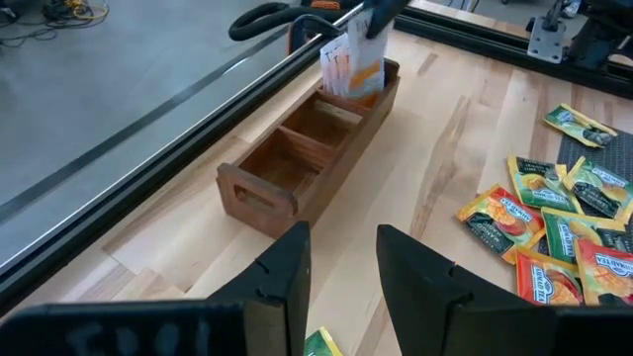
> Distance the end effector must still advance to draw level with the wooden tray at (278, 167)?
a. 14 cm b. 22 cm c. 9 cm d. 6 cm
b
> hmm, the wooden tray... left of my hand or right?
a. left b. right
a
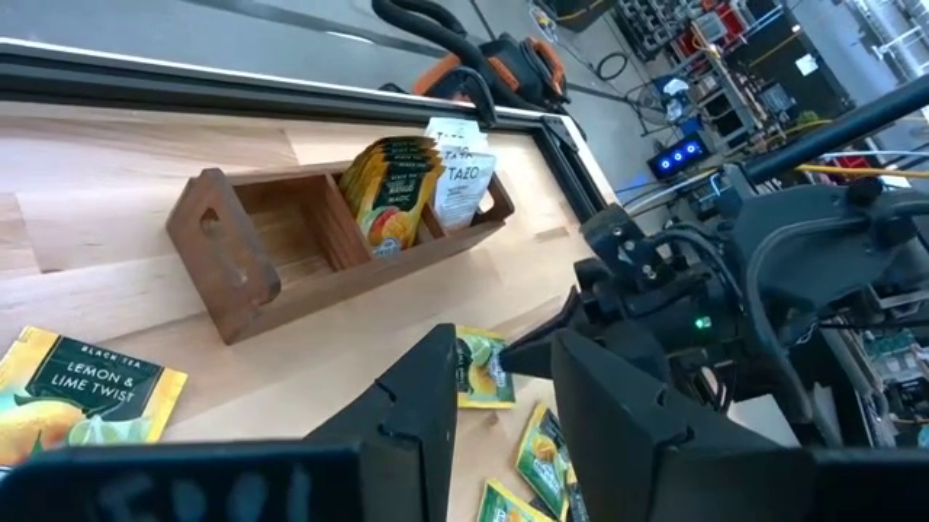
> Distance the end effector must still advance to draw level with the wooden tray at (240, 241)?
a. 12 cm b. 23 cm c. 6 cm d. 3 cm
a
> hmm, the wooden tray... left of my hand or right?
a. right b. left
b
